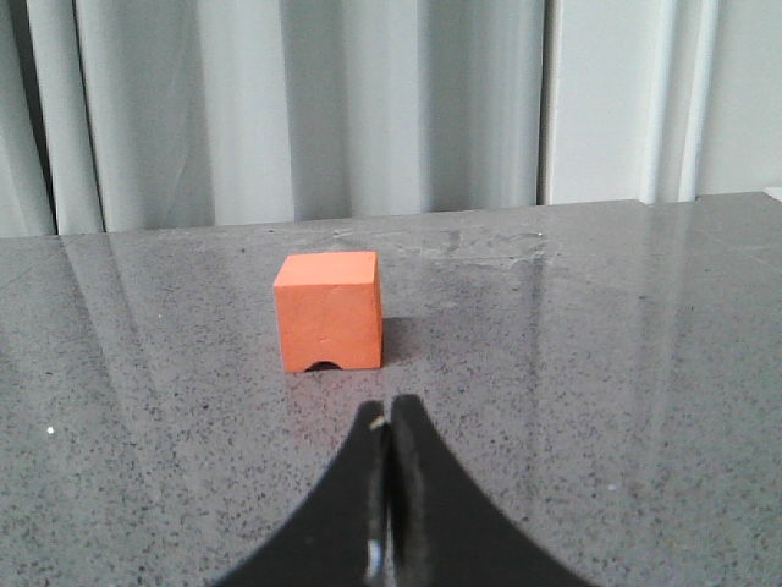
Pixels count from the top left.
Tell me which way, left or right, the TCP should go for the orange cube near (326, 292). left
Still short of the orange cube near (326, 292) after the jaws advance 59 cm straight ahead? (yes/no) no
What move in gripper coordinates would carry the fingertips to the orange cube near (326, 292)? 4.1 cm left; 6.4 cm down; 23.9 cm forward
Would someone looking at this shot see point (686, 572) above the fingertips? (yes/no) no
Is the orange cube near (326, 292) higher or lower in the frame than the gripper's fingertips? higher
